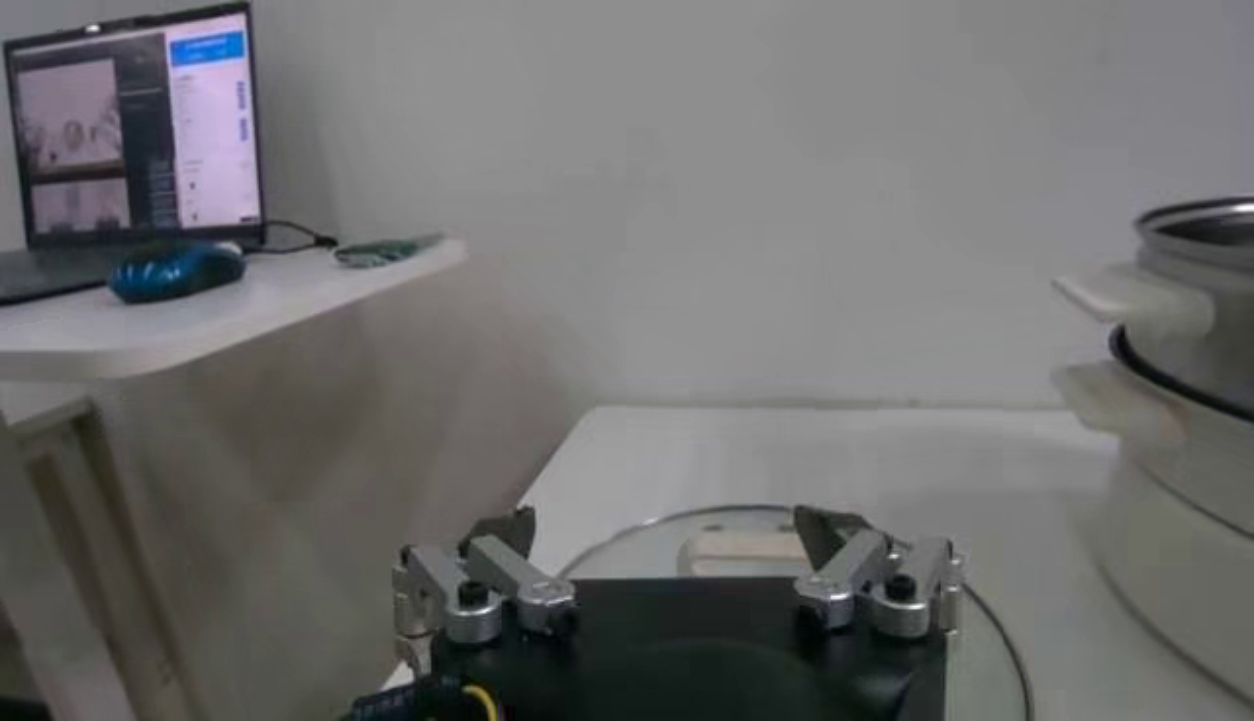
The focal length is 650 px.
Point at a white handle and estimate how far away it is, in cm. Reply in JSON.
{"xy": [1117, 408], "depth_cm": 33.5}
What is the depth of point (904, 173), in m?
0.61
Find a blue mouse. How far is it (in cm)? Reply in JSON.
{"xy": [171, 271], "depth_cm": 43.1}
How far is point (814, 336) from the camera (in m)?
0.69
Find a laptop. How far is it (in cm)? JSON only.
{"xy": [132, 91], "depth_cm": 72.5}
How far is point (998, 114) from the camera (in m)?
0.58
